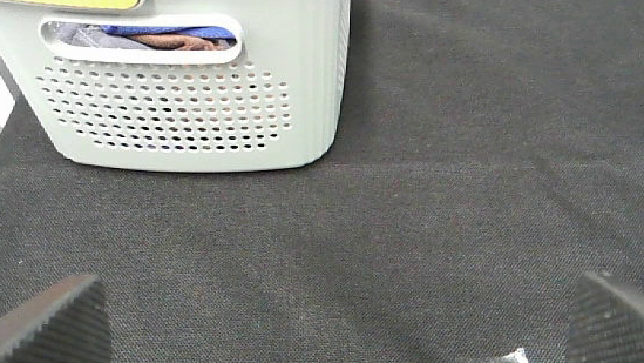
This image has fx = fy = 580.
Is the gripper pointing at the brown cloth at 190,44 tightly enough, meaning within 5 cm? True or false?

False.

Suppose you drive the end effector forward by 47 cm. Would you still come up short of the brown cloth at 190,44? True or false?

False.

